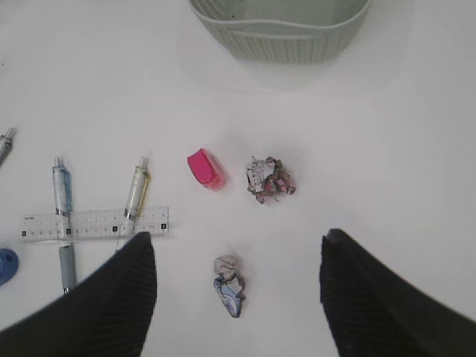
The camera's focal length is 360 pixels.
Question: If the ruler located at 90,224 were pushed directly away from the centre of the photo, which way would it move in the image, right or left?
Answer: left

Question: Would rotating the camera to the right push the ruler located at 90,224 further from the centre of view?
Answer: yes

